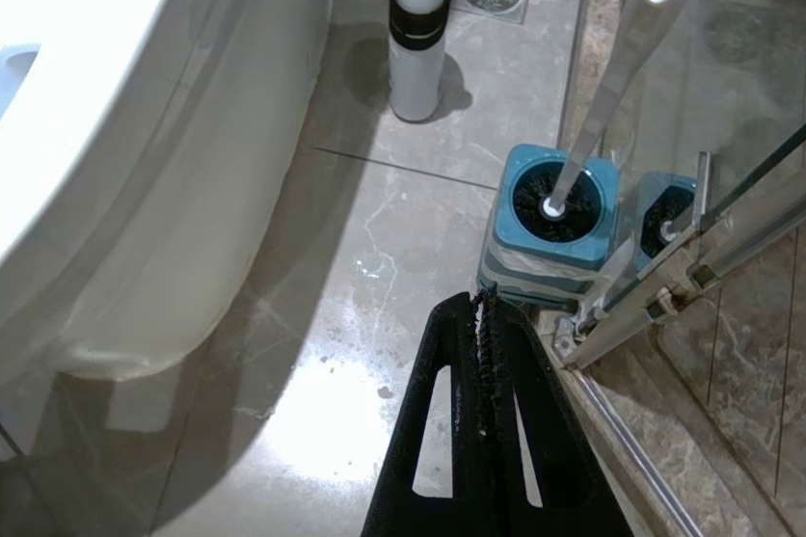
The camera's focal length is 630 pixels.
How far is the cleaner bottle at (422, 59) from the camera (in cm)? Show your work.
Actual span ≈ 5.5 cm
Opposite edges: (389, 59), (443, 59)
Apparent span = 443 − 389 = 54 px
Distance from the camera = focal length × actual span / apparent span = 630 × 5.5 / 54 = 64.2 cm
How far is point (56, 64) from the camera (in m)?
0.293
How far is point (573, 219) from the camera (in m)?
0.524
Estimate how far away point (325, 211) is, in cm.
68.3
